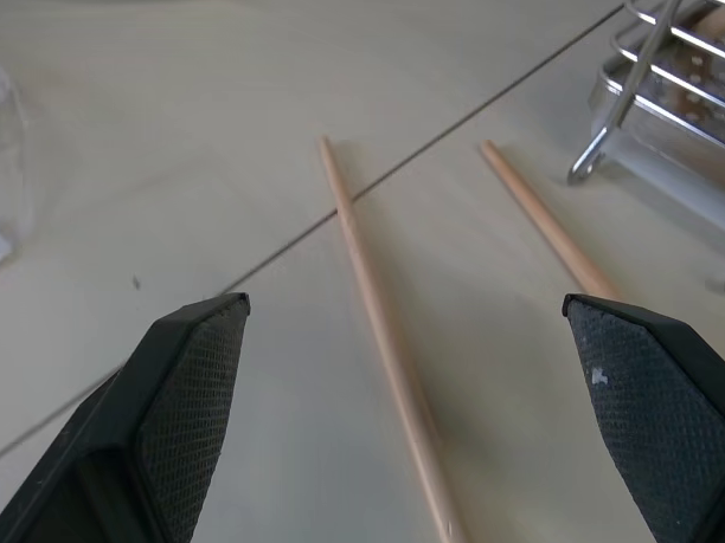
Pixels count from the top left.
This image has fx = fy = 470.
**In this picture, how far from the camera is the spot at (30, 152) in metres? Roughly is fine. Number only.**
0.20

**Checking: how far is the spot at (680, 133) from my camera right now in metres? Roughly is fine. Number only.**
0.14

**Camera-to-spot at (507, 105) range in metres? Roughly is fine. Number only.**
0.19

